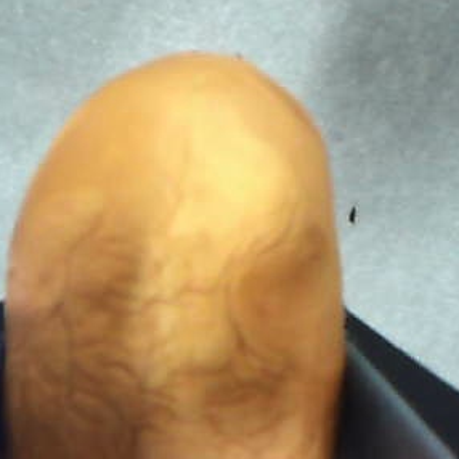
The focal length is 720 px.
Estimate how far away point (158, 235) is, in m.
0.089
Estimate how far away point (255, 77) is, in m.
0.105
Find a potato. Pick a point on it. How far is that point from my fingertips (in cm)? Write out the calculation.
Where the fingertips would meet: pixel (179, 314), depth ~ 13.4 cm
Potato: pixel (175, 337), depth ~ 8.9 cm
Ahead = object depth - fingertip depth = 8.9 - 13.4 = -4.5 cm
Right of the fingertips ~ 0.0 cm
Down from the fingertips ~ -0.6 cm
Distance = sqrt(ahead**2 + right**2 + down**2) = sqrt((-4.5)**2 + 0.0**2 + (-0.6)**2) = 4.5 cm
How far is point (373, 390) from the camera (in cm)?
10.5
